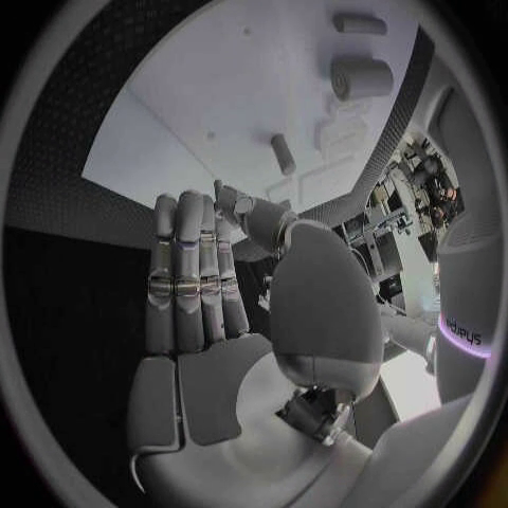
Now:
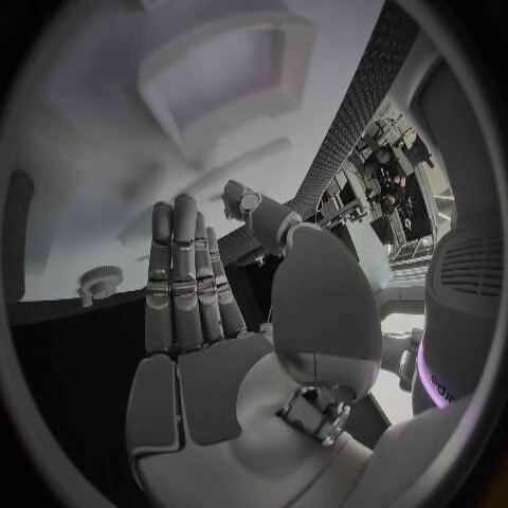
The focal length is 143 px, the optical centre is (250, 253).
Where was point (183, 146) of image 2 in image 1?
[314, 111]
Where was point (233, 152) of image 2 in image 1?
[333, 124]
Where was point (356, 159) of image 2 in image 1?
[405, 167]
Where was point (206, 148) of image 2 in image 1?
[323, 117]
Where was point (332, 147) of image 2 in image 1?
[385, 136]
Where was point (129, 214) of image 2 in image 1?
[266, 143]
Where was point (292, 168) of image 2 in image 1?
[359, 147]
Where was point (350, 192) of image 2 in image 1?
[398, 199]
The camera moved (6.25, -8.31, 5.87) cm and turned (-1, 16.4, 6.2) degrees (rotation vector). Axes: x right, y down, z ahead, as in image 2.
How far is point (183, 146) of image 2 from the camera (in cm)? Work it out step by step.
In image 1: (314, 111)
Lens distortion: too large to triangulate
Depth by eye ≈ 7.3 cm
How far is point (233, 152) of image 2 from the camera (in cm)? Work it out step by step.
In image 1: (333, 124)
Lens distortion: too large to triangulate
Depth by eye ≈ 9.8 cm
